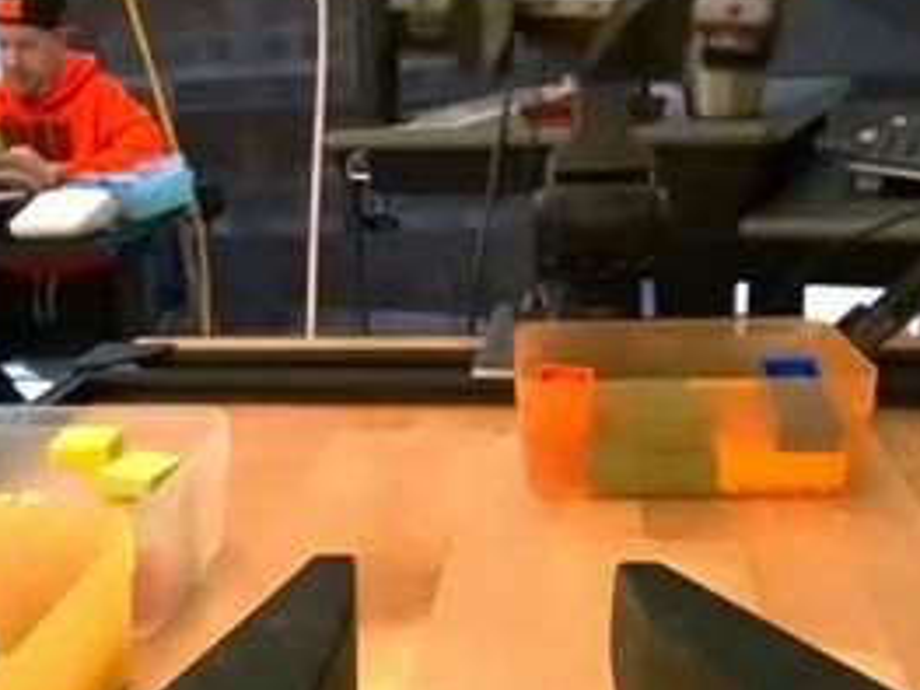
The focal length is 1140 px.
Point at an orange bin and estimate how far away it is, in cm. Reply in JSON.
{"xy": [715, 408], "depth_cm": 58.6}
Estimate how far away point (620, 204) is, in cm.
70.8
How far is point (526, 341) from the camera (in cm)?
70.5
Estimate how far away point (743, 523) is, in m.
0.564
